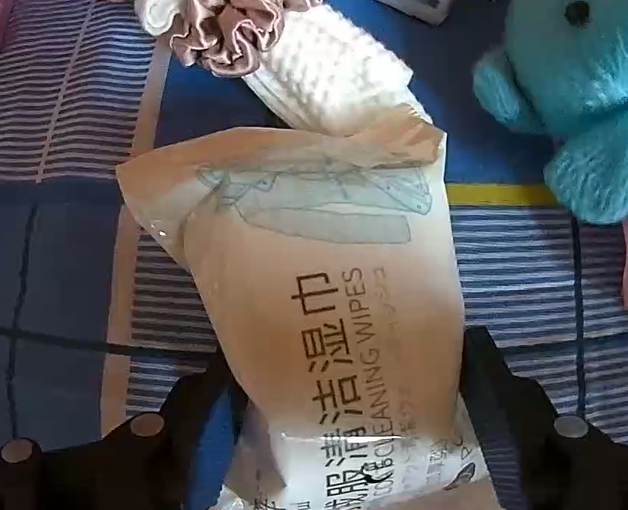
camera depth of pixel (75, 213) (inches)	5.1
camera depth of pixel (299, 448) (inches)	3.8
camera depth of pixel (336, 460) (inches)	3.8
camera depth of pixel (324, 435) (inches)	3.8
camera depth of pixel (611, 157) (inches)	3.7
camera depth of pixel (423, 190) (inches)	4.0
